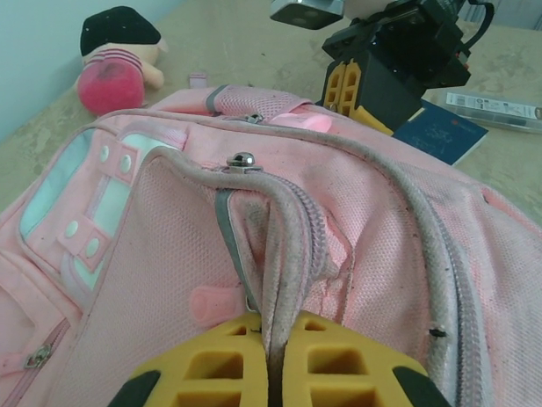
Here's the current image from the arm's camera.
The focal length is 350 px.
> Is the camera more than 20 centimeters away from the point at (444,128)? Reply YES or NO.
YES
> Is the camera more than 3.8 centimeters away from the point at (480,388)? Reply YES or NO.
YES
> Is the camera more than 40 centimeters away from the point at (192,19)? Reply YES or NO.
YES
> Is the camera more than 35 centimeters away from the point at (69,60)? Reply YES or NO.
YES
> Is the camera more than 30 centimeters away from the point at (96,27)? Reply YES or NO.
YES
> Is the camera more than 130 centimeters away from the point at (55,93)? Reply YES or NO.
NO
